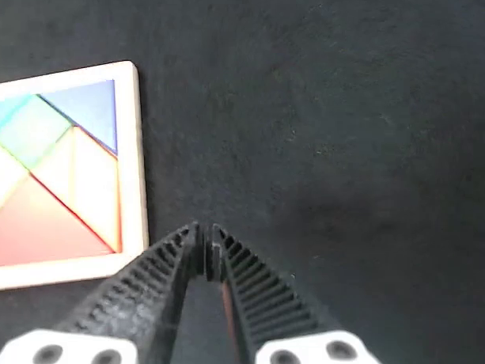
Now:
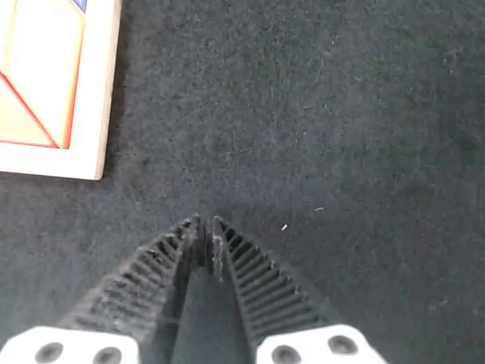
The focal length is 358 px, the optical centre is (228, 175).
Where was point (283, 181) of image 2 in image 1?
[281, 241]
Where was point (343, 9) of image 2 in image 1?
[295, 107]
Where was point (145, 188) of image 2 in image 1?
hidden
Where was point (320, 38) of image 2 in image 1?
[283, 131]
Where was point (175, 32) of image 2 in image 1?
[181, 155]
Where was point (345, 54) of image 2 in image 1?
[304, 138]
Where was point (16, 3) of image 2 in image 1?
[73, 161]
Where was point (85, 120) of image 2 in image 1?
[130, 229]
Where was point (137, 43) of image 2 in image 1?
[156, 167]
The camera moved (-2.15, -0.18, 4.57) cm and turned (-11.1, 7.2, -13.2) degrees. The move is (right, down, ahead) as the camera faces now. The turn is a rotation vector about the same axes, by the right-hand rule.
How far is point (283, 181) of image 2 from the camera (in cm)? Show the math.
In image 1: (281, 241)
Lens distortion: small
Without the rotation = (281, 241) rotated by (11.1, -7.2, 13.2) degrees = (227, 176)
Parallax in x = 227 - 283 = -56 px
Pixels from centre = 227 - 228 = -1 px
Depth = (focal length * move right - pixels from centre * move ahead) / parallax = (358 * (-2.15) - (-1) * 4.57) / (-56) = (-769.7 - (-4.57)) / (-56) = -765.13 / (-56) = 13.7 cm
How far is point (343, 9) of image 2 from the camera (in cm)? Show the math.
In image 1: (295, 107)
Lens distortion: small
Without the rotation = (295, 107) rotated by (11.1, -7.2, 13.2) degrees = (274, 47)
Parallax in x = 274 - 343 = -69 px
Pixels from centre = 274 - 228 = 46 px
Depth = (focal length * move right - pixels from centre * move ahead) / parallax = (358 * (-2.15) - 46 * 4.57) / (-69) = (-769.7 - 210.22) / (-69) = -979.92 / (-69) = 14.2 cm
